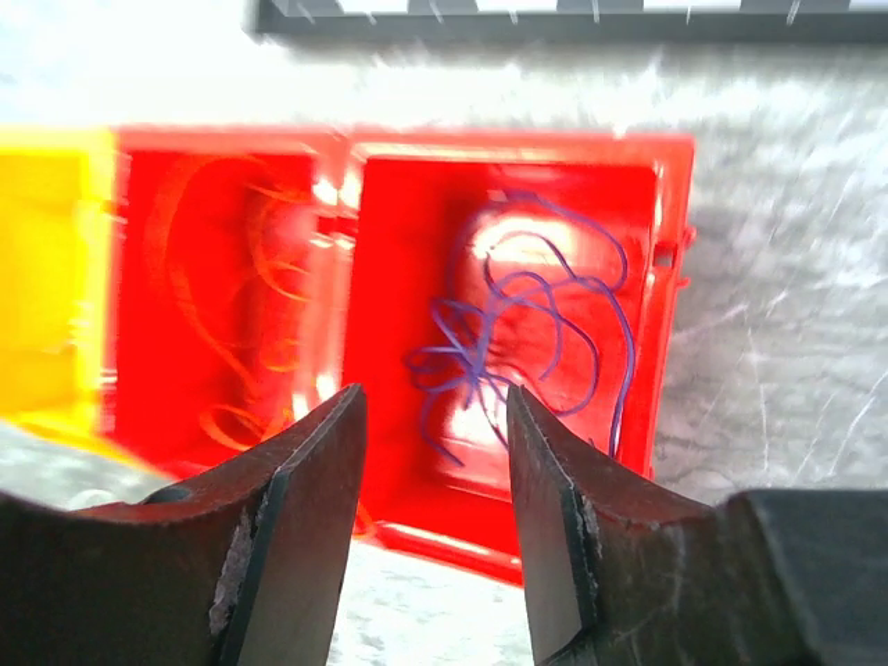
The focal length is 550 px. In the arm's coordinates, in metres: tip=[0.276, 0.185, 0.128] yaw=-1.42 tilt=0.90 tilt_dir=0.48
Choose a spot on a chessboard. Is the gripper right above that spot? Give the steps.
Chessboard: pixel (716, 21)
Going straight down, the gripper lands at: (538, 361)
Gap right in the picture ≈ 0.073 m
Gap up in the picture ≈ 0.135 m
Picture right, in the arm's axes = (cos(yaw), sin(yaw)) = (cos(-1.42), sin(-1.42)) = (0.150, -0.989)
Picture up, in the arm's axes = (-sin(yaw), cos(yaw)) = (0.989, 0.150)
Move = gap right * picture right + gap up * picture up = 0.073 * (0.150, -0.989) + 0.135 * (0.989, 0.150) = (0.144, -0.052) m
New position = tip + move = (0.276, 0.185) + (0.144, -0.052) = (0.420, 0.133) m
Length of the move = sqrt(0.144^2 + (-0.052)^2) = 0.153 m
Lined up (within 0.02 m)? 0.153 >= 0.02, so no
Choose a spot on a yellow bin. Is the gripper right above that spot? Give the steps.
Yellow bin: pixel (65, 326)
Going straight down, the gripper lands at: (538, 361)
Gap right in the picture ≈ -0.298 m
Gap up in the picture ≈ 0.013 m
Picture right, in the arm's axes = (cos(yaw), sin(yaw)) = (cos(-1.42), sin(-1.42)) = (0.150, -0.989)
Picture up, in the arm's axes = (-sin(yaw), cos(yaw)) = (0.989, 0.150)
Move = gap right * picture right + gap up * picture up = -0.298 * (0.150, -0.989) + 0.013 * (0.989, 0.150) = (-0.032, 0.297) m
New position = tip + move = (0.276, 0.185) + (-0.032, 0.297) = (0.244, 0.482) m
Length of the move = sqrt((-0.032)^2 + 0.297^2) = 0.299 m
Lined up (within 0.02 m)? 0.299 >= 0.02, so no
